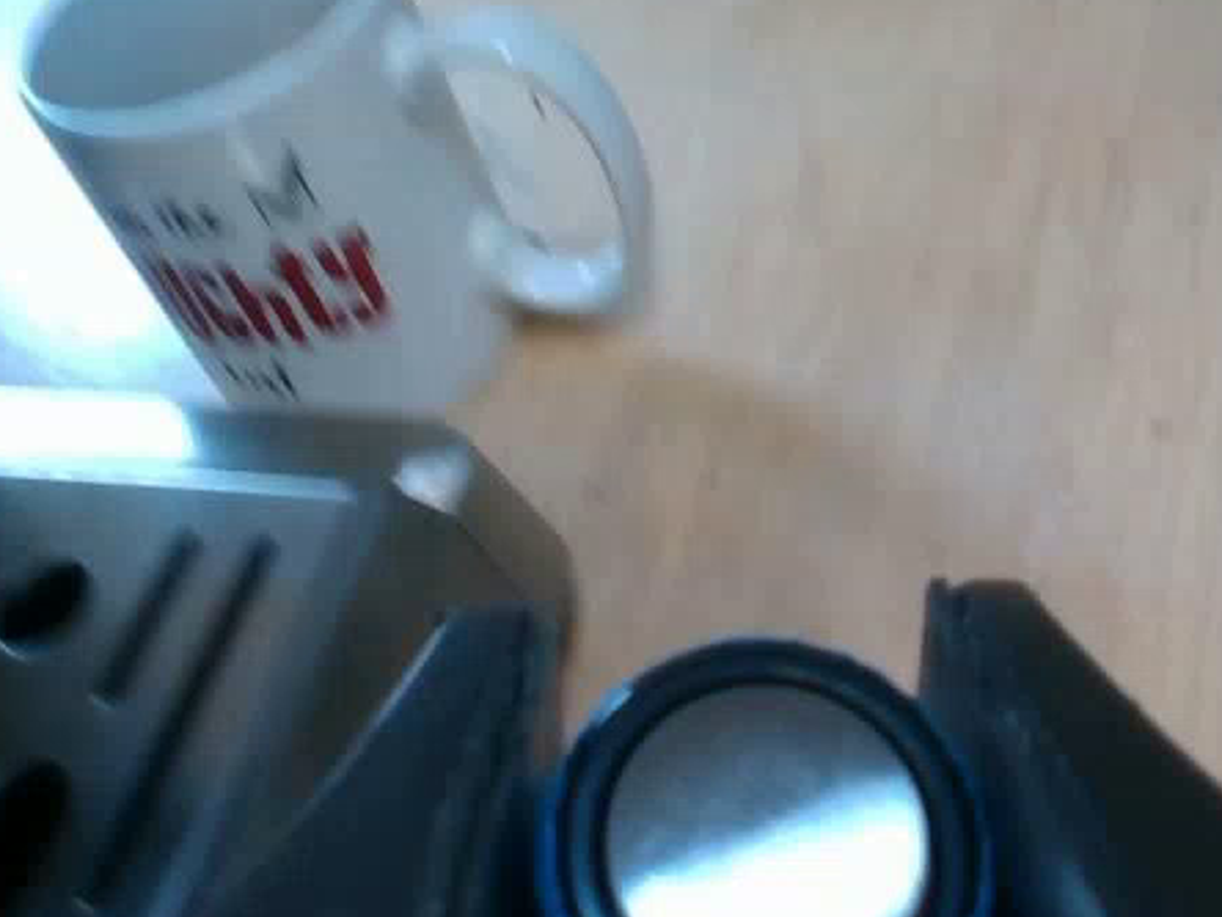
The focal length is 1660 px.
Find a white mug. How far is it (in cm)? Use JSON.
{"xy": [345, 161], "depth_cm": 33.8}
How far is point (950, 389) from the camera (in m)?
0.354
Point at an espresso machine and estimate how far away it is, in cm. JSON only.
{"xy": [166, 687], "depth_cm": 27.6}
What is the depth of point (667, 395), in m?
0.373
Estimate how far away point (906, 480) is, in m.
0.340
